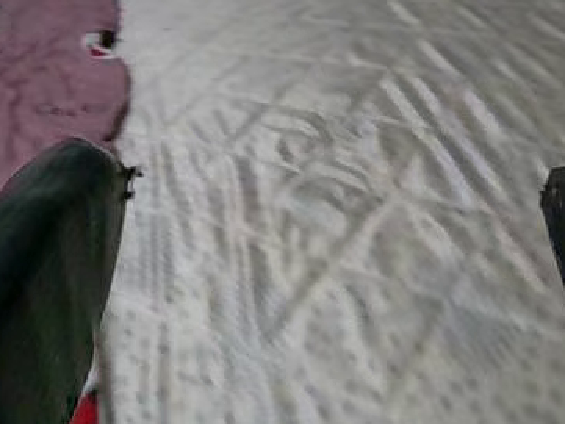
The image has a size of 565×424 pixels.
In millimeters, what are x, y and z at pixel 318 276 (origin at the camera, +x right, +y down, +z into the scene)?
(28, 48, 496)

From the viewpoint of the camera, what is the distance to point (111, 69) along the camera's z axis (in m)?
0.811

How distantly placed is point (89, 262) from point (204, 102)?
655 mm

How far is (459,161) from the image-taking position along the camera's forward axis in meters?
0.560

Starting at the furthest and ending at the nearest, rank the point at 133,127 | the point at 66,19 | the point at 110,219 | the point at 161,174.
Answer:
1. the point at 66,19
2. the point at 133,127
3. the point at 161,174
4. the point at 110,219

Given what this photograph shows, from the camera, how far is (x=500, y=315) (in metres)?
0.436

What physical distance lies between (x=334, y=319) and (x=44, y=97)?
0.504m

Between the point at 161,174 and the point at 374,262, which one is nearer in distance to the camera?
the point at 374,262

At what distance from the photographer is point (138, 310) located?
20.04 inches

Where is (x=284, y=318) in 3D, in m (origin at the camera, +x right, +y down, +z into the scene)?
(0.001, 0.076, 0.473)

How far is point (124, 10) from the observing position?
3.250ft

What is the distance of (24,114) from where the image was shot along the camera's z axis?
753 mm

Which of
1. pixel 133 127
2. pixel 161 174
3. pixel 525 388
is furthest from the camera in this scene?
pixel 133 127

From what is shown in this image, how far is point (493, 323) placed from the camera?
1.422 ft

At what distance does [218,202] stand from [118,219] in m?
0.489

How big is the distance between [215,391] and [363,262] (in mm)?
147

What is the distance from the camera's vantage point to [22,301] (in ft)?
0.218

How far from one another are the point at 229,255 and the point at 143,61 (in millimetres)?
412

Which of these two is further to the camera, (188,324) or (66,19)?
(66,19)

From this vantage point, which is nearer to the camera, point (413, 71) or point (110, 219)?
point (110, 219)

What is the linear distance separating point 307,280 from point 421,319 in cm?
9.3

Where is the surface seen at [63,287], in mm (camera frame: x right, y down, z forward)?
(-26, 9, 78)

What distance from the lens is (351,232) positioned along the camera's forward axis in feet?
1.716
